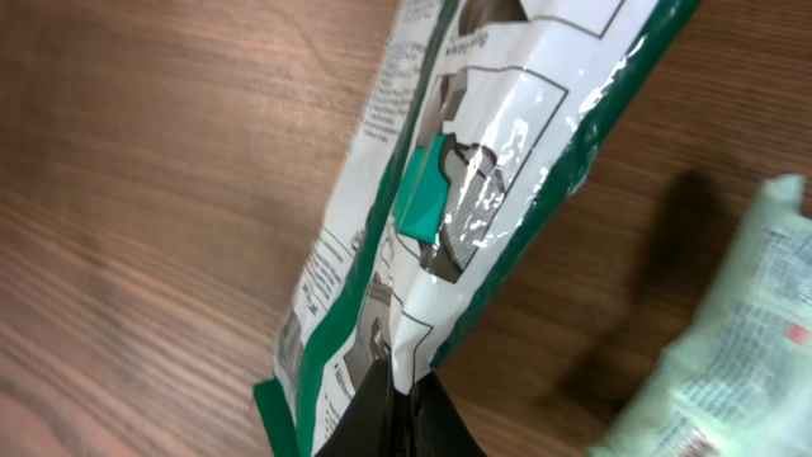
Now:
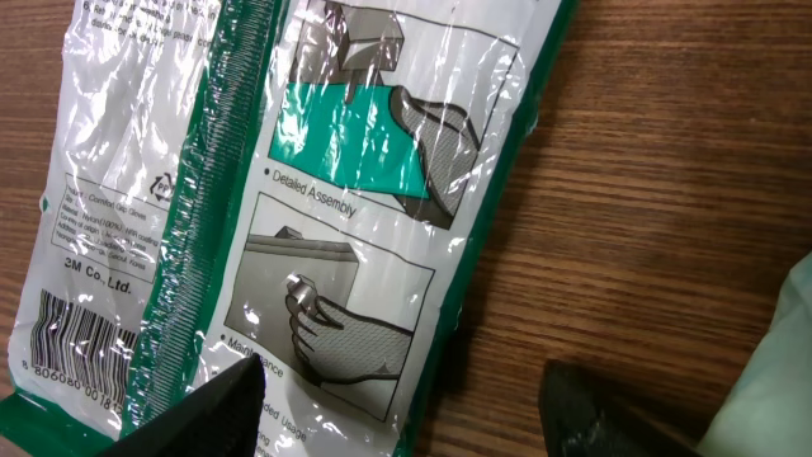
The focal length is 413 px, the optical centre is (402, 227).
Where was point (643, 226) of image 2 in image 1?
[604, 318]
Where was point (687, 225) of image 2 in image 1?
[625, 321]
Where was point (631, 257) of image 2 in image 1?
[596, 332]
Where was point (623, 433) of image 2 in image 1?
on the gripper
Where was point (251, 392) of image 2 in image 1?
on the gripper
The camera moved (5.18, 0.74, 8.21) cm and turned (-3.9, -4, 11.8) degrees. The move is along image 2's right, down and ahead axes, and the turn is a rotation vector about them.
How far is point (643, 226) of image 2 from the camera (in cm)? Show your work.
In image 1: (604, 318)
Lens distortion: small
With the camera's turn undone = (604, 318) rotated by (3.9, 4, -11.8) degrees = (651, 245)
Parallax in y = 245 - 226 = 19 px
Pixels from centre = 245 - 227 = 18 px
Depth = (focal length * move down - pixels from centre * move ahead) / parallax = (413 * 0.74 - 18 * 8.21) / 19 = (305.62 - 147.78) / 19 = 157.84 / 19 = 8.3 cm
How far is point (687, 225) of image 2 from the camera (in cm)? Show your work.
In image 1: (625, 321)
Lens distortion: small
With the camera's turn undone = (625, 321) rotated by (3.9, 4, -11.8) degrees = (674, 244)
Parallax in y = 244 - 225 = 19 px
Pixels from centre = 244 - 227 = 17 px
Depth = (focal length * move down - pixels from centre * move ahead) / parallax = (413 * 0.74 - 17 * 8.21) / 19 = (305.62 - 139.57) / 19 = 166.05 / 19 = 8.7 cm
